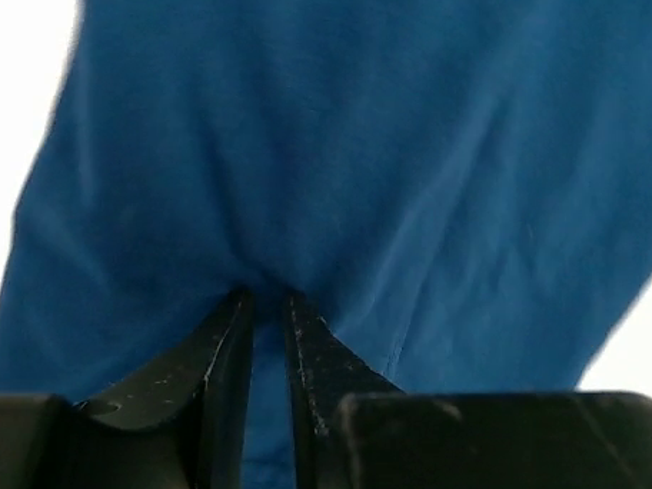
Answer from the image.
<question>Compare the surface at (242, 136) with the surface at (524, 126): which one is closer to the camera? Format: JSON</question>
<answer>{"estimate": "surface at (242, 136)"}</answer>
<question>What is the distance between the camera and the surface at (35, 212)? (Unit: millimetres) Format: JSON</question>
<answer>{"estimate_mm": 124}</answer>
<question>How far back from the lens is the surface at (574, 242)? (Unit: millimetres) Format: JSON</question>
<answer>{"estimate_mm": 179}</answer>
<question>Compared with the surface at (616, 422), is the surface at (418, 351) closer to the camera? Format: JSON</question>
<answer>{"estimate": false}</answer>
